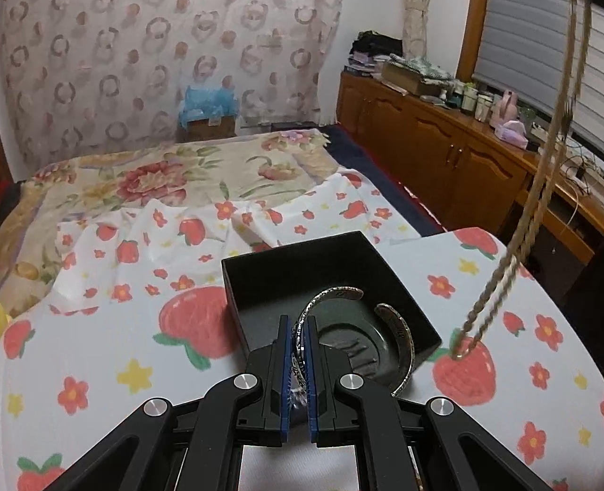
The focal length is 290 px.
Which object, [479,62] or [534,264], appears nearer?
[534,264]

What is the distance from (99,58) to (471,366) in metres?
2.080

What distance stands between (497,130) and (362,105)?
39.91 inches

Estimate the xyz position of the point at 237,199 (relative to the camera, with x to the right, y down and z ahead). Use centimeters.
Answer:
(-20.4, -14.4, 89.2)

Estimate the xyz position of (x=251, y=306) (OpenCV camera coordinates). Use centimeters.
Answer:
(-4.5, 5.5, 25.7)

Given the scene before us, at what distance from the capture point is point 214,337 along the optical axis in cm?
23.0

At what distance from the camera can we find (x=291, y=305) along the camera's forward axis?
0.872 feet

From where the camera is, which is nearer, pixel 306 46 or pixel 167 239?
pixel 167 239

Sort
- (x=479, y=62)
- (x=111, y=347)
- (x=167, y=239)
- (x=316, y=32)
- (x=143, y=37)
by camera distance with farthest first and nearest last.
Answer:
(x=316, y=32), (x=479, y=62), (x=143, y=37), (x=167, y=239), (x=111, y=347)

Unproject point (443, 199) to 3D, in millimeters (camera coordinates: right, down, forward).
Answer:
(755, -248, 1404)

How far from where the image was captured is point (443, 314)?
0.271m

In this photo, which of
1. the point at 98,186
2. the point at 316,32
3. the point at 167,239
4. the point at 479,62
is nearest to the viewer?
the point at 167,239

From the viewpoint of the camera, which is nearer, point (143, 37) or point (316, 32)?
point (143, 37)

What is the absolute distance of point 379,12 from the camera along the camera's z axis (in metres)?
1.613

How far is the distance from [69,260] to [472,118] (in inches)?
73.42

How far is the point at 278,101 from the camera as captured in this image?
73.20 inches

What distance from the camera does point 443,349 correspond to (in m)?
0.241

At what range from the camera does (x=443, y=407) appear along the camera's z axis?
64mm

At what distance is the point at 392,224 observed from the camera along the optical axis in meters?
0.839

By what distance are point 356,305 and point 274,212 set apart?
0.549 m

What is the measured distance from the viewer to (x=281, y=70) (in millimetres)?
1719

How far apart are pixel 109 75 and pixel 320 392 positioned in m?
1.996

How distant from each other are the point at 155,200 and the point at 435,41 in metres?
2.006
